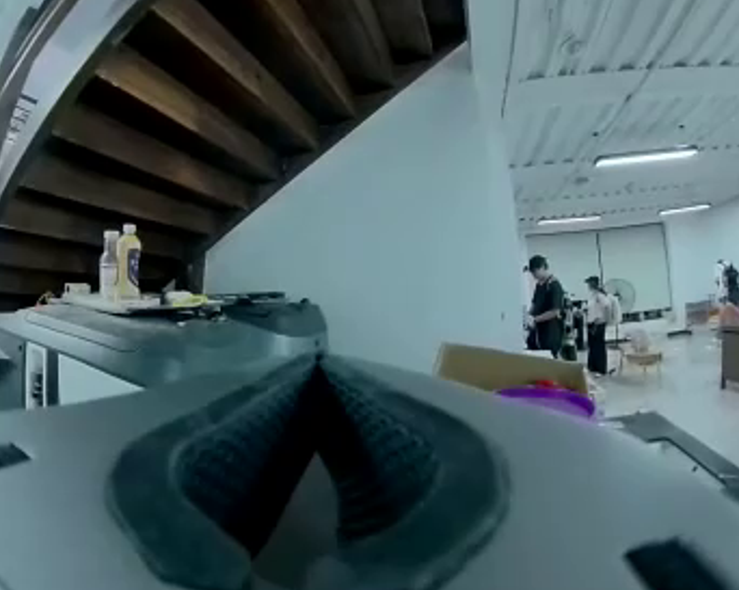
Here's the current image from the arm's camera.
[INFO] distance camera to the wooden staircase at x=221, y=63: 871 mm.
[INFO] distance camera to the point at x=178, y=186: 1348 mm.
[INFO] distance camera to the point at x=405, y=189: 1668 mm.
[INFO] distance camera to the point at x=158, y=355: 565 mm.
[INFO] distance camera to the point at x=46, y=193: 893 mm.
